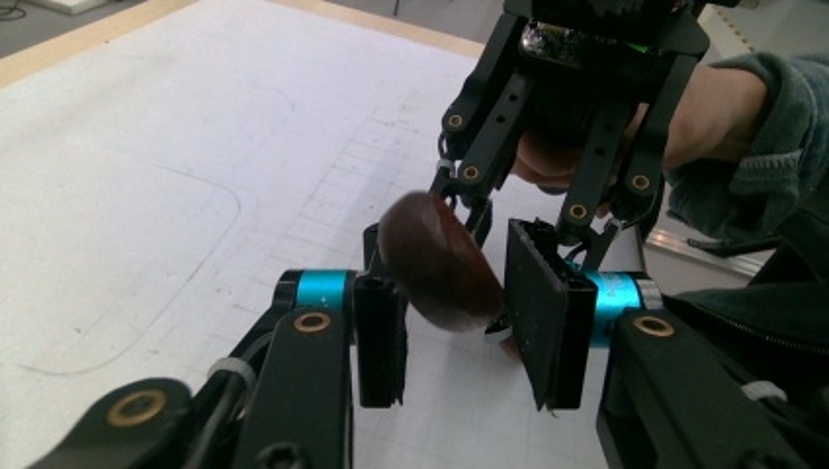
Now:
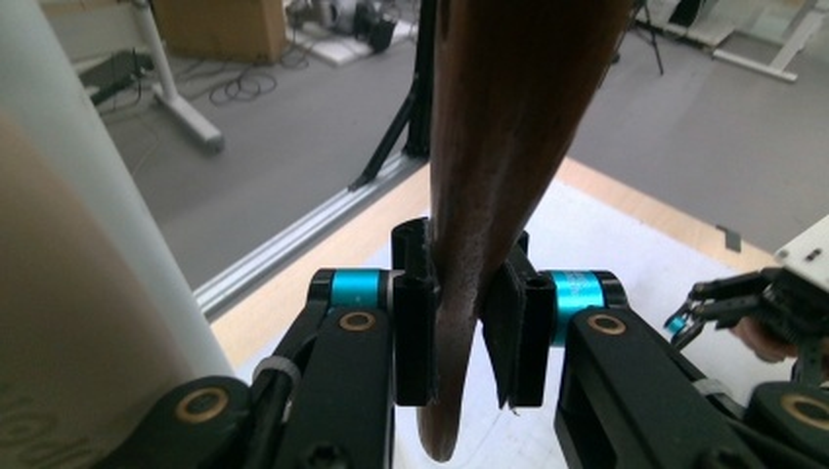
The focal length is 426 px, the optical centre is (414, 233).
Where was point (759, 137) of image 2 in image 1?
hidden
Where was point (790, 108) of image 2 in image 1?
hidden
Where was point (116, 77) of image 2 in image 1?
out of view
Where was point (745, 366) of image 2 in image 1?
hidden
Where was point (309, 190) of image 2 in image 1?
hidden
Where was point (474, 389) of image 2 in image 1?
[156, 240]
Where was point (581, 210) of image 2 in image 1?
[339, 34]
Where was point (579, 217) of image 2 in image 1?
[337, 40]
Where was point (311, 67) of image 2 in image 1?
[34, 16]
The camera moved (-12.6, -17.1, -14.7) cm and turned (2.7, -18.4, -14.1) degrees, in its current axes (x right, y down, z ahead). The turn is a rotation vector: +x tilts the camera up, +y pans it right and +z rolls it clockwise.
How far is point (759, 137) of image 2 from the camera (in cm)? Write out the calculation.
Same point in image 1: hidden, so can't triangulate
Depth ≈ 222.9 cm
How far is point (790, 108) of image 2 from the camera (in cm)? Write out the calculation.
Same point in image 1: hidden, so can't triangulate
Depth ≈ 251.5 cm
